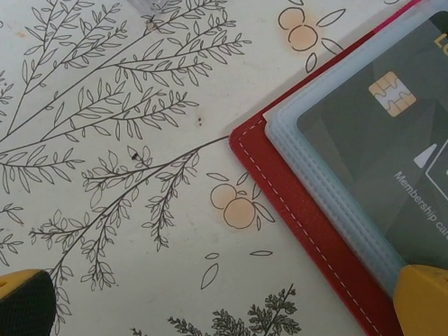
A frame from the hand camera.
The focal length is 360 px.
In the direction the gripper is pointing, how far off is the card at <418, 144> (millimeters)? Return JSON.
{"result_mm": 21}
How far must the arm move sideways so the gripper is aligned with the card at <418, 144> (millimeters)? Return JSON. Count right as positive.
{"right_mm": 54}
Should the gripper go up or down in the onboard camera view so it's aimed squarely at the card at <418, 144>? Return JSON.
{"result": "up"}
